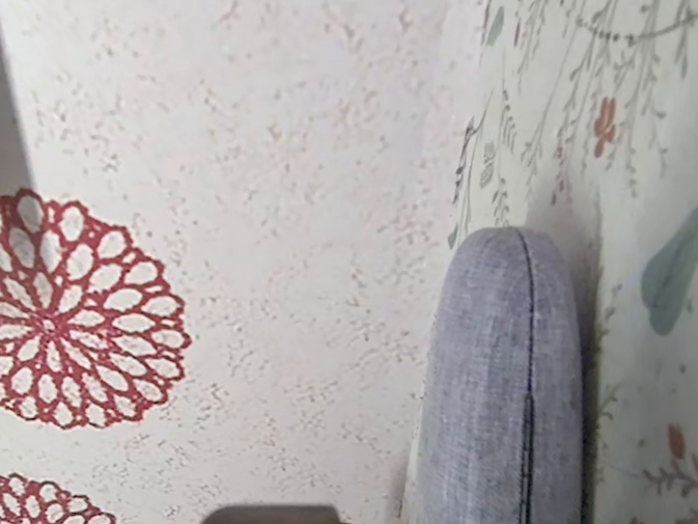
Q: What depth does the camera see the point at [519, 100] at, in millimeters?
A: 282
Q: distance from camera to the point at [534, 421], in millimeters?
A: 184
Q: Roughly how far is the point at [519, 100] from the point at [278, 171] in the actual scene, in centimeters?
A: 18.0
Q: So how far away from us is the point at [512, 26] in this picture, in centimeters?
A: 29.7
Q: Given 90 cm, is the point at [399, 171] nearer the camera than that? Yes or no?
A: Yes
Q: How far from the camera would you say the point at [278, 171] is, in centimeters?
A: 42.6
